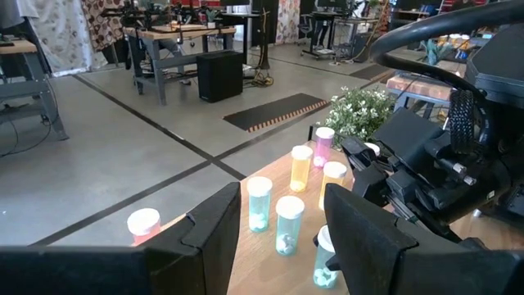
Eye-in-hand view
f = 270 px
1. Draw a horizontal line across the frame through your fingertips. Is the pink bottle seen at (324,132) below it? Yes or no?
No.
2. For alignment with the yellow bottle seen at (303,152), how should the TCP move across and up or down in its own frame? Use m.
The gripper should go 0.041 meters to the right and 0.066 meters down.
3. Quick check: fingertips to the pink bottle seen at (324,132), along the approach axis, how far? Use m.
0.291 meters from the fingertips.
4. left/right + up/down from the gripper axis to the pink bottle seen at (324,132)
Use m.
To line the gripper up with the pink bottle seen at (324,132) in its own frame, it should move 0.081 meters to the right and 0.057 meters down.
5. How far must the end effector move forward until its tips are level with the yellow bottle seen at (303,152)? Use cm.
Approximately 22.9 centimeters.
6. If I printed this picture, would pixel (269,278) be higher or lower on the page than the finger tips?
Pixel (269,278) is lower in the picture.
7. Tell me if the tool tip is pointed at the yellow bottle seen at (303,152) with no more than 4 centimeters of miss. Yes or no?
No
